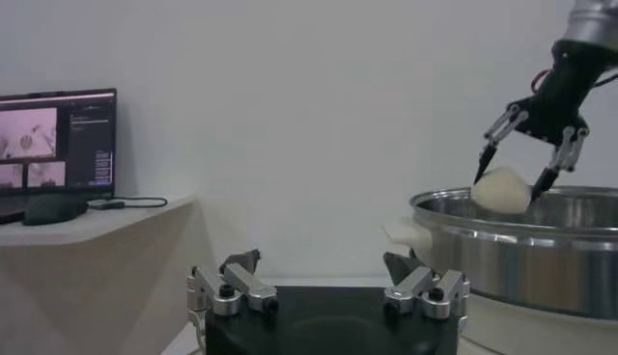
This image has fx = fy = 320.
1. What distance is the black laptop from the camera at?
It's about 74.9 cm away.
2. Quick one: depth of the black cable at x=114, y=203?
It's about 60.0 cm away.
